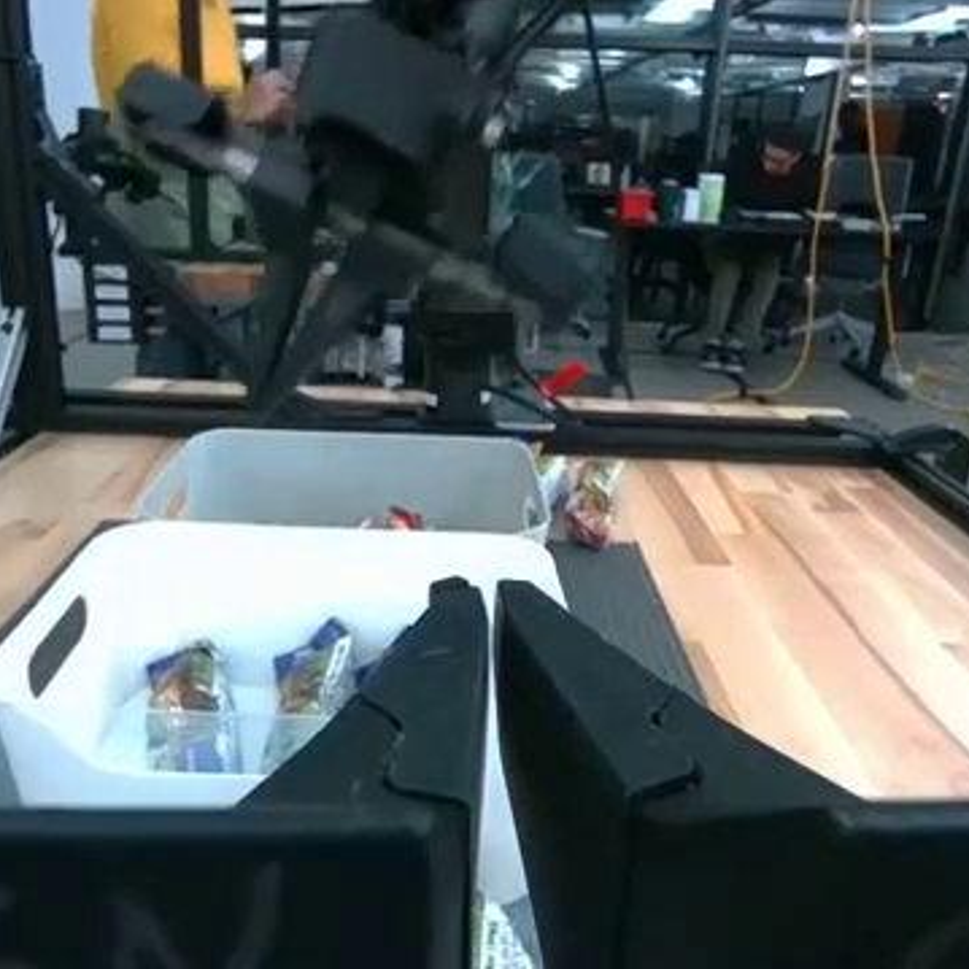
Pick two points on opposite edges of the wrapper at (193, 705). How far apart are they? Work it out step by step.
True span ≈ 3.4 cm
Edge pixels: (149, 705), (230, 705)
Apparent span = 230 - 149 = 81 px
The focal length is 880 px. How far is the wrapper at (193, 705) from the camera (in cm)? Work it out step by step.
Depth = focal length * true span / apparent span = 880 * 3.4 / 81 = 36.9 cm
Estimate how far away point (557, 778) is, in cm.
7.7
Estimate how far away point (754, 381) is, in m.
4.186
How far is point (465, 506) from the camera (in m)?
0.527
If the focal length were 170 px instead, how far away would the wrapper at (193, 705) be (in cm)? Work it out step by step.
Depth = focal length * true span / apparent span = 170 * 3.4 / 81 = 7.1 cm
